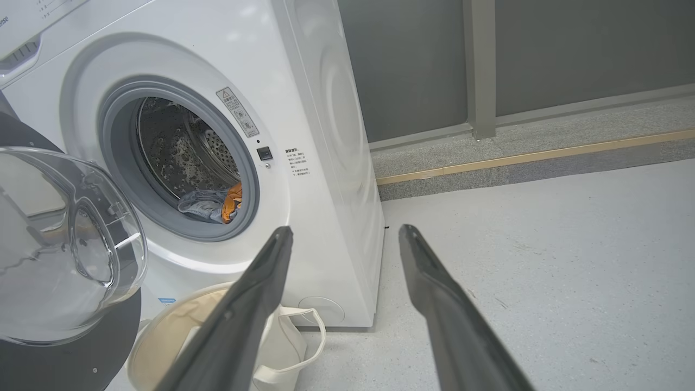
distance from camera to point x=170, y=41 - 37.7 centimetres
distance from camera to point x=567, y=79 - 106.6 centimetres
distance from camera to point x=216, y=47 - 36.9 centimetres
